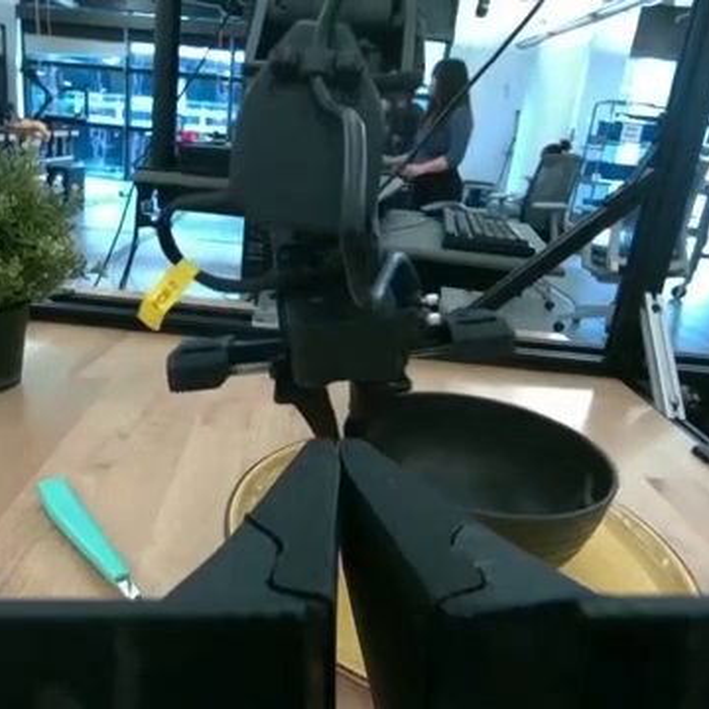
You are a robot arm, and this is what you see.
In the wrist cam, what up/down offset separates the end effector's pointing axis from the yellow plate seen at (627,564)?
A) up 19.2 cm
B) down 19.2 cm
B)
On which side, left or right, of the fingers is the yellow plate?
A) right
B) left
A)
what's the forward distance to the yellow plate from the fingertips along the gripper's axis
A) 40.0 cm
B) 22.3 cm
B)
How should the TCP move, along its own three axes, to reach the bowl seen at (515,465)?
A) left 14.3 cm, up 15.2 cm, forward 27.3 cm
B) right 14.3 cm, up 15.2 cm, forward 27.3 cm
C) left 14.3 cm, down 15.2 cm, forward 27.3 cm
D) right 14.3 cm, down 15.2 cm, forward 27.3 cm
D)
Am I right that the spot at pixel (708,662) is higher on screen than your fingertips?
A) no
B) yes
A)
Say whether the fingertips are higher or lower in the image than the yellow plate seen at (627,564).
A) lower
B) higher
B)
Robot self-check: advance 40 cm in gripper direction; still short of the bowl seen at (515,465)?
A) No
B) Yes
A)
